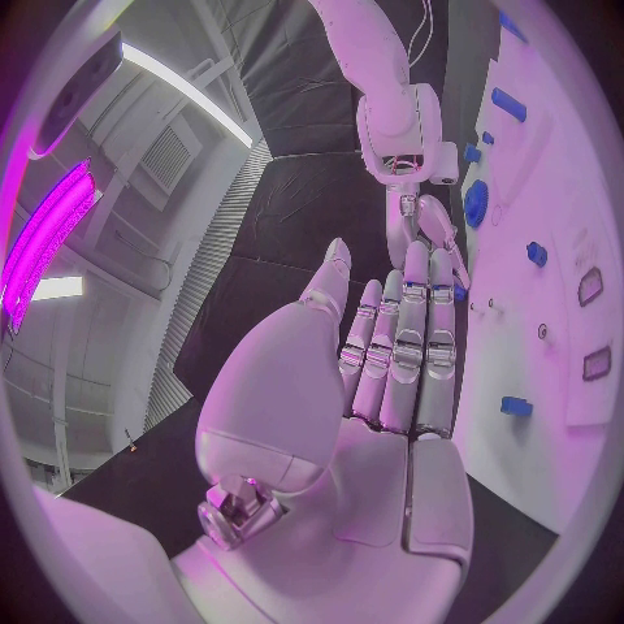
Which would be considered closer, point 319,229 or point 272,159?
point 319,229

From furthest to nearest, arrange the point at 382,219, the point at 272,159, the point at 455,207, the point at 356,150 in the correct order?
the point at 272,159 → the point at 356,150 → the point at 382,219 → the point at 455,207

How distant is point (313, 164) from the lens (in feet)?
3.666

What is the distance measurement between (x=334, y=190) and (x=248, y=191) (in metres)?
0.845

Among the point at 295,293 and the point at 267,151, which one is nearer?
the point at 295,293

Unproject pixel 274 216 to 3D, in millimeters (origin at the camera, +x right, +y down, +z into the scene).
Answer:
(-274, -532, 1118)

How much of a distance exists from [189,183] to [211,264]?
1.207 m

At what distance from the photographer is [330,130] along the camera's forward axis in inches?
37.69

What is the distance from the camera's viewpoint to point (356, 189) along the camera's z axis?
92.5cm

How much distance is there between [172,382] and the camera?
1.095m

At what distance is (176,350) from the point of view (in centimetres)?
116.6

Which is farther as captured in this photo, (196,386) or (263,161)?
(263,161)

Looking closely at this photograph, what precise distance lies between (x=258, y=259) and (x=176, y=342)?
0.920 metres

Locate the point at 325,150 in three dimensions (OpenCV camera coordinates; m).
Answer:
(0.077, -0.974, 1.101)

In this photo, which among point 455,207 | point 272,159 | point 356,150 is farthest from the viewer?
point 272,159

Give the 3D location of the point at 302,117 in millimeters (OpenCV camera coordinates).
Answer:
(-90, -1094, 942)

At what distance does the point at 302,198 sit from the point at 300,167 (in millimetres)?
297

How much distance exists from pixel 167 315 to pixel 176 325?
0.677 ft

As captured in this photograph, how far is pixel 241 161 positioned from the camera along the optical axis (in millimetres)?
1622

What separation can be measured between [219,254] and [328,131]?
110.1cm

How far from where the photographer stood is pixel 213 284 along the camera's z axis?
3.708 feet

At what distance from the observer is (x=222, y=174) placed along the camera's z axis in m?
1.606

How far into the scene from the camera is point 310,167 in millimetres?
1125
